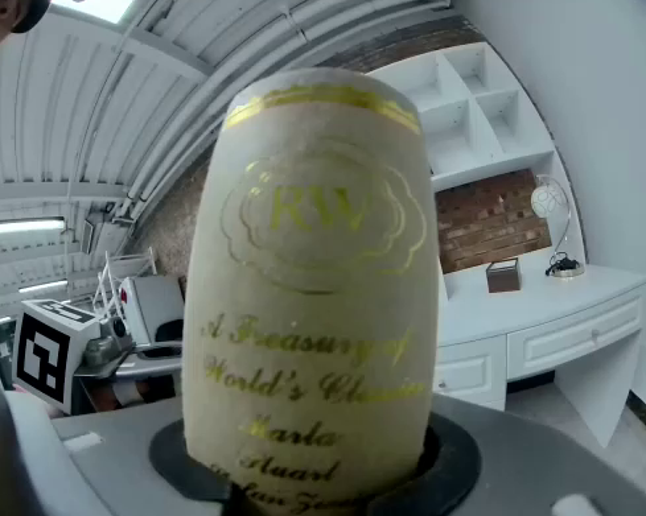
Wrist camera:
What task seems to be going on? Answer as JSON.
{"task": "holding or moving a book with a gripper"}
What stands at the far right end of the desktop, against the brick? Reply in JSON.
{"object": "desk lamp"}
i need the depth for the spot at column 279, row 388
Measure in mm.
about 42 mm
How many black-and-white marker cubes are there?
Just one
